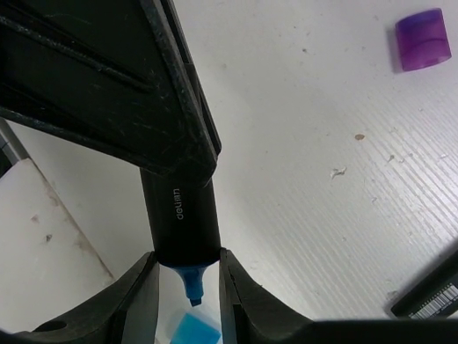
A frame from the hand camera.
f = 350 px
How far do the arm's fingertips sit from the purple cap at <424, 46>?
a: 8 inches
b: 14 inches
a: 8 inches
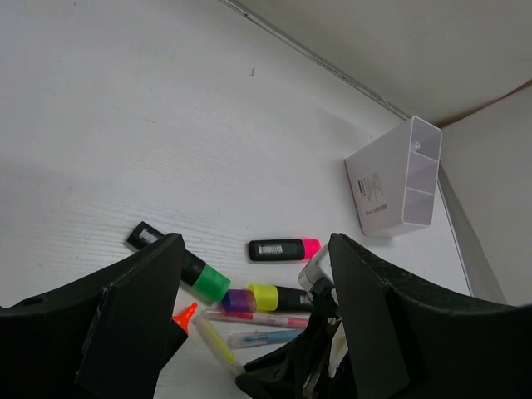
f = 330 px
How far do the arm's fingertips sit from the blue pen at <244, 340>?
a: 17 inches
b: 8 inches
b: 8 inches
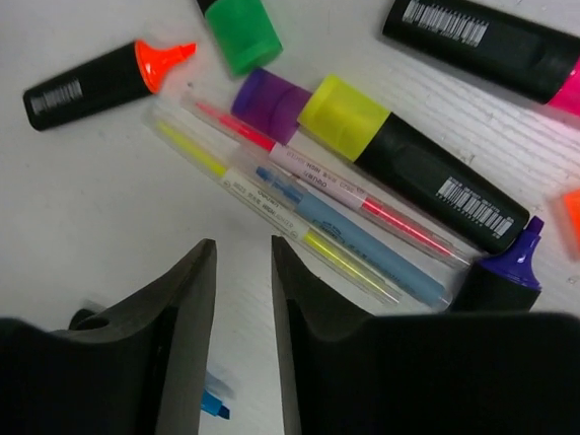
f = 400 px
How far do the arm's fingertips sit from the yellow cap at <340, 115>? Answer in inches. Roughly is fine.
3 inches.
